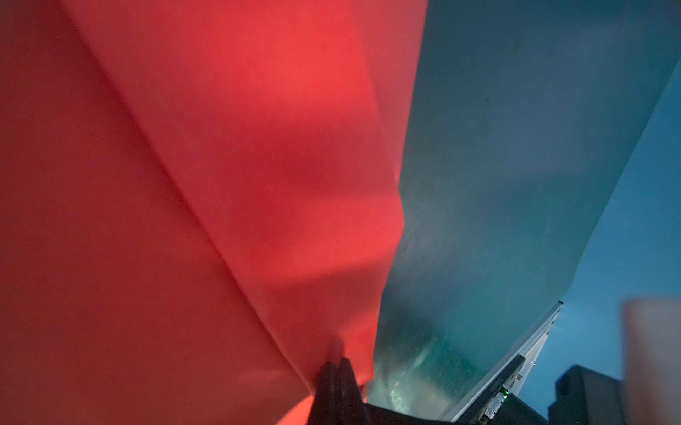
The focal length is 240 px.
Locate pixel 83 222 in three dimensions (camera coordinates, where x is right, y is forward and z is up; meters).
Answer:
(-0.044, 0.041, -0.001)

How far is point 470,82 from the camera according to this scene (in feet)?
0.271

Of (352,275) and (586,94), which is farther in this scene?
(586,94)

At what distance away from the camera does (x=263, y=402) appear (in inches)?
3.21

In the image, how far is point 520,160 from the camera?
0.424ft

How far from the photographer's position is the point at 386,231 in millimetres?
87

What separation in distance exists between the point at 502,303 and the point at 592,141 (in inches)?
5.86

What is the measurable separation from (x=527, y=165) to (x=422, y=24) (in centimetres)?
11.4

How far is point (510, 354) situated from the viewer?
34.1 cm

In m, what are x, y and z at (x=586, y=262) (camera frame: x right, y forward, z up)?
(0.441, 0.420, -0.074)

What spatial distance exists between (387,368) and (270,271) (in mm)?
99

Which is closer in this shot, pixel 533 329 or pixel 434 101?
pixel 434 101

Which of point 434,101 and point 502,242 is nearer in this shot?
point 434,101

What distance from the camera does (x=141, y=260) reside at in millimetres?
48

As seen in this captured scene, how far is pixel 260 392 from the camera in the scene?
0.260 feet

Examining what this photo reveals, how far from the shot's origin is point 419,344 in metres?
0.141

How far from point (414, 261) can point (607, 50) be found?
0.588 feet
